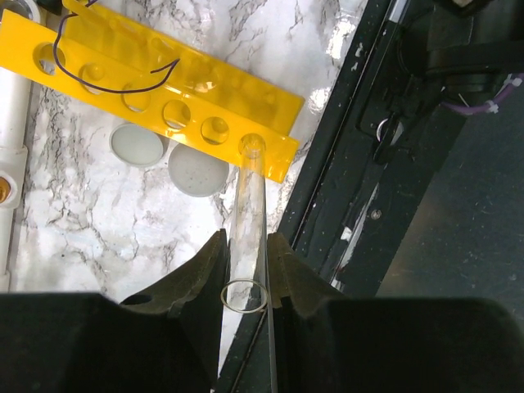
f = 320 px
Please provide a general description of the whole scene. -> A dark gripper at the bottom of the view holds a clear, open-ended tube near a yellow rack with round holes. The rack rests on a white and grey marble-patterned surface, with two pale round objects and a dark, thin wire nearby. Black equipment and a dark floor are visible on the right.
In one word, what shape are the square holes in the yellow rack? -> Round
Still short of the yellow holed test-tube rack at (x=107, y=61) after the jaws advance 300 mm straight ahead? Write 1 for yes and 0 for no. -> 0
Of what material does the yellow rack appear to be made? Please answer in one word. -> Plastic
